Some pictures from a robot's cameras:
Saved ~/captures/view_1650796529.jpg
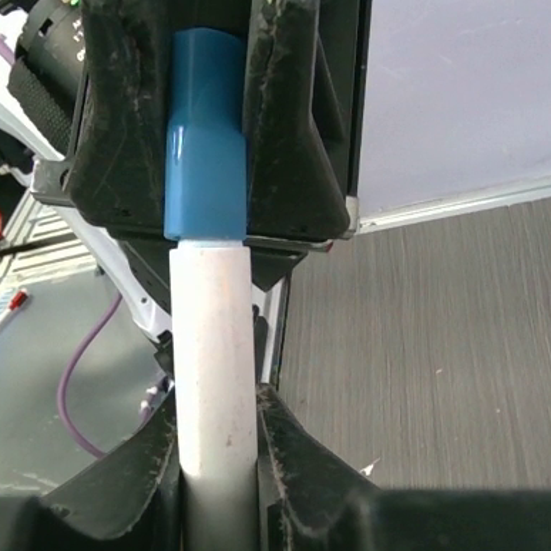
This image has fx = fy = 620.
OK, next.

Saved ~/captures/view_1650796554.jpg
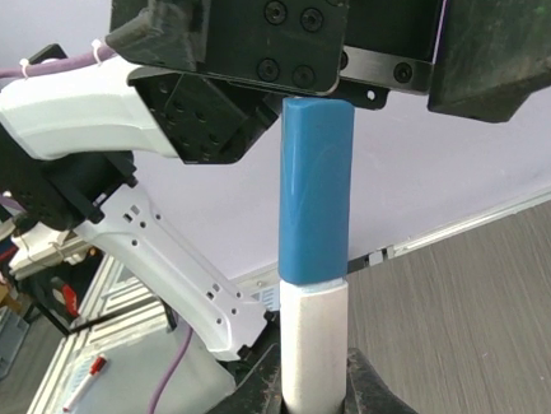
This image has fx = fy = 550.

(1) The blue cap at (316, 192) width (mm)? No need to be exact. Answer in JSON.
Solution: {"estimate_mm": 11}
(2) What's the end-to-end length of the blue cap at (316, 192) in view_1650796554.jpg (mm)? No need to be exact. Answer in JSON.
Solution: {"estimate_mm": 30}
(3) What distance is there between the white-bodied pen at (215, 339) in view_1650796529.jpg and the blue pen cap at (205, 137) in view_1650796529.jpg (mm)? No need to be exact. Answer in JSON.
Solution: {"estimate_mm": 33}
